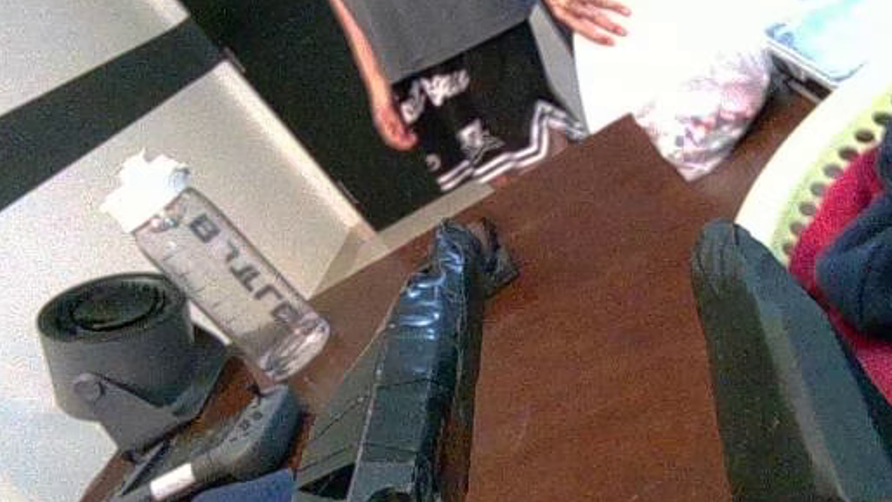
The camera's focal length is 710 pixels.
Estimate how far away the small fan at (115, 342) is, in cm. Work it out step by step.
Real size ≈ 17.9 cm
Edge pixels: (71, 287), (180, 425)
Apparent size = sqrt((180 - 71)^2 + (425 - 287)^2) = 176 px
Depth = focal length * real size / apparent size = 710 * 17.9 / 176 = 72.2 cm
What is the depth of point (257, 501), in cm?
40.2
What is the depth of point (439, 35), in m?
1.133
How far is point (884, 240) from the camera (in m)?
0.189
